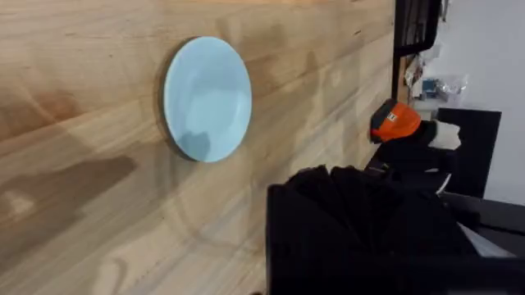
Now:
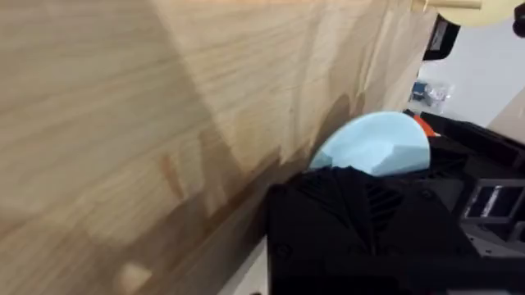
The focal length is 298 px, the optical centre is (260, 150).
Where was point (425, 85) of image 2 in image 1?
[436, 81]
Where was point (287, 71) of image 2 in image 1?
[84, 26]
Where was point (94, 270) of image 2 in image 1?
out of view
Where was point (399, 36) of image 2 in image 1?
[301, 19]
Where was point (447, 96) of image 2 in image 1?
[462, 87]
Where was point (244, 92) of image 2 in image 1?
[28, 33]
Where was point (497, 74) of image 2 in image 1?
[509, 56]
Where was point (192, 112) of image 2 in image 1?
out of view
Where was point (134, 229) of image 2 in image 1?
out of view
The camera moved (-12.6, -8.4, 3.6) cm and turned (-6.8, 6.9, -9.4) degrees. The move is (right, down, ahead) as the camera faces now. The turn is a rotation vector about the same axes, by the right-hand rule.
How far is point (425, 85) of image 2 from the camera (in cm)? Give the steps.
Same point in image 1: (436, 81)
Lens distortion: small
Corrected for the turn = (436, 81) rotated by (6.8, -6.9, 9.4) degrees = (406, 75)
Parallax in x = 406 − 425 = -19 px
Pixels from centre = 406 − 260 = 146 px
Depth = (focal length × move right − pixels from centre × move ahead) ÷ parallax = (298 × (-12.6) − 146 × 3.6) ÷ (-19) = (-3754.8 − 525.6) ÷ (-19) = -4280.4 ÷ (-19) = 225.3 cm
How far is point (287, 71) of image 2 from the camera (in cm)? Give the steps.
Same point in image 1: (84, 26)
Lens distortion: small
Corrected for the turn = (84, 26) rotated by (6.8, -6.9, 9.4) degrees = (47, -66)
Parallax in x = 47 − 287 = -240 px
Pixels from centre = 47 − 260 = -213 px
Depth = (focal length × move right − pixels from centre × move ahead) ÷ parallax = (298 × (-12.6) − (-213) × 3.6) ÷ (-240) = (-3754.8 − (-766.8)) ÷ (-240) = -2988 ÷ (-240) = 12.4 cm
